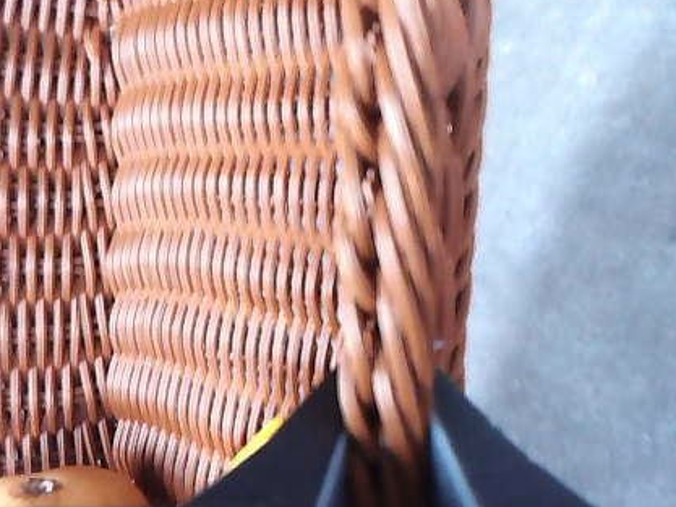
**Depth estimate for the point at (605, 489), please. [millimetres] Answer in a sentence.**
Along the camera's viewing axis, the point at (605, 489) is 341mm out.

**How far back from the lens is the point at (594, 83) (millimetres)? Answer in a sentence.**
From where the picture was taken, the point at (594, 83) is about 429mm away.

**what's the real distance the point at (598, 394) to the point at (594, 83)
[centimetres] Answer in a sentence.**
The distance separating the point at (598, 394) and the point at (594, 83) is roughly 18.9cm.

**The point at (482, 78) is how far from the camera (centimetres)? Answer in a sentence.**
The estimated depth of the point at (482, 78) from the camera is 11.9cm.

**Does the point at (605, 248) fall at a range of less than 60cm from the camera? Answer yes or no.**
yes

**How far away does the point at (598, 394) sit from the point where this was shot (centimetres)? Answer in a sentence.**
Along the camera's viewing axis, the point at (598, 394) is 35.9cm out.

